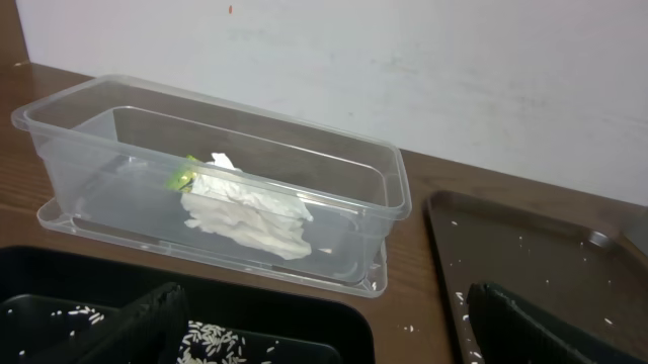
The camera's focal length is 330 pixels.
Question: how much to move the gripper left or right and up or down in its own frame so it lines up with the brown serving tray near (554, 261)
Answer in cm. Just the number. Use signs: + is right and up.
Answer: (+29.7, -20.5)

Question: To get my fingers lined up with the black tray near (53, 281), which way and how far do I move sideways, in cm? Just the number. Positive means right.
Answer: -19.8

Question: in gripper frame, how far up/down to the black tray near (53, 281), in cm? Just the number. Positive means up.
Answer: -9.7

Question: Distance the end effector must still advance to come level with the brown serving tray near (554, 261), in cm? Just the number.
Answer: 26.4

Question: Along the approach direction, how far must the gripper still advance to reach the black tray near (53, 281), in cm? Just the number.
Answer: 11.0

